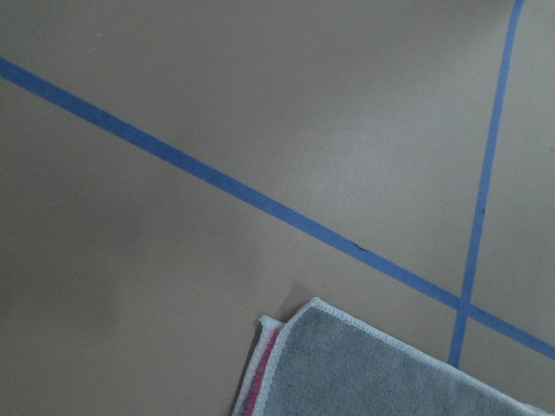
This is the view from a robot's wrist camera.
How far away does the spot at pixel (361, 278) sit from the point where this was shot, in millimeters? 272 millimeters
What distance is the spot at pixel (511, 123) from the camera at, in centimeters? 36.6 centimeters
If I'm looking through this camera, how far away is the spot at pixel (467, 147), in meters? 0.337 meters
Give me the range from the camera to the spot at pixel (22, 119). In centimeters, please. 21.4 centimeters
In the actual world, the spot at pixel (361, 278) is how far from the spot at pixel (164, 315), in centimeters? 12.9 centimeters
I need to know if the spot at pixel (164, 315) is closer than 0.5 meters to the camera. Yes
